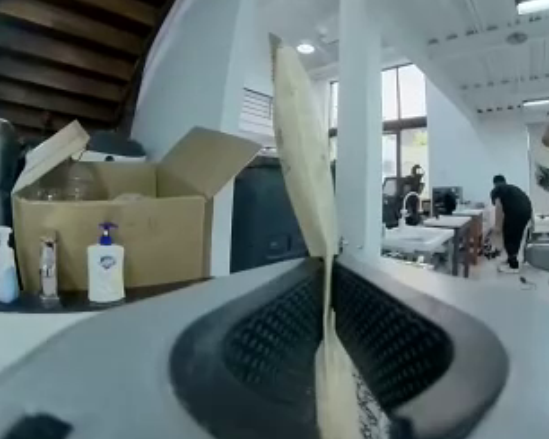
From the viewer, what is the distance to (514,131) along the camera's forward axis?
12.855 ft

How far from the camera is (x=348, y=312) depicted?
0.360 feet

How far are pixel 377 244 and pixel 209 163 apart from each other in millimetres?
1201

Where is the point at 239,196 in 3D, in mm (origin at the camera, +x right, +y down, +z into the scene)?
(-186, -119, 1460)

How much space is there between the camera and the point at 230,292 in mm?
94

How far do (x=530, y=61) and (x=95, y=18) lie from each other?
5.004 m

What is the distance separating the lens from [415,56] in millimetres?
2232

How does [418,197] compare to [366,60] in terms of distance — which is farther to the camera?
[418,197]

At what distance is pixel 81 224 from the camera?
676 mm

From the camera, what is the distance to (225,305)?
8.7 cm

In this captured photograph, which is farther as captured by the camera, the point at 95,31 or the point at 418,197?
the point at 418,197

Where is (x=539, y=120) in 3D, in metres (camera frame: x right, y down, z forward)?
(5.065, -1.513, 3.496)

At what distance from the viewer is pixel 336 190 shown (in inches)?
68.25

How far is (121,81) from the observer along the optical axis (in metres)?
1.984

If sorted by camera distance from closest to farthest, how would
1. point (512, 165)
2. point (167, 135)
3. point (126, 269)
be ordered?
point (126, 269), point (167, 135), point (512, 165)

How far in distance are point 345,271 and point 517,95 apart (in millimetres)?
5230

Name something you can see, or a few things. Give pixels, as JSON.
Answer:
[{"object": "packet", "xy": [309, 210]}]

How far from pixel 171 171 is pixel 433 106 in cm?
577.5
